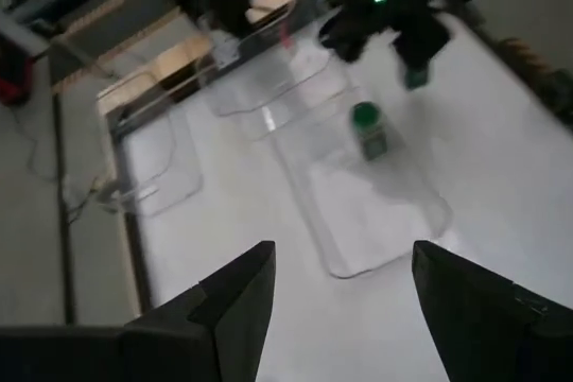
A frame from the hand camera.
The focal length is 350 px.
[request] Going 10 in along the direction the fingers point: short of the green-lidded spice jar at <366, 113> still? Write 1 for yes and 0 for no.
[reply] 1
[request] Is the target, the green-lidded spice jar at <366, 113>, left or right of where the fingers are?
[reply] right
